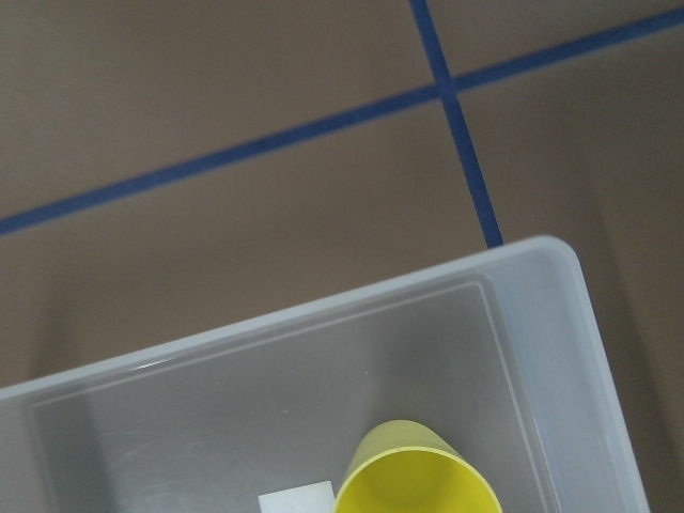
- What's the range from the camera to point (463,112)? In mm, please. Format: JSON
- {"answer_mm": 371}
- What's the range from the camera to point (479,142)? In mm, please. Format: JSON
- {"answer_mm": 367}
- What's the range from the camera to point (280,269)? In mm, please. Format: JSON
- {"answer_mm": 367}
- What's the range from the camera to point (600,279)? In mm, please. Format: JSON
- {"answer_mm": 349}
- What's the range from the camera to point (308,459)? In mm, please. Format: JSON
- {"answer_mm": 346}
- What's the range from the camera to point (95,451)? In mm, please. Format: JSON
- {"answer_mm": 361}
- I want to know how far point (624,239) is from the camera. In mm, please. Format: JSON
- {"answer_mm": 351}
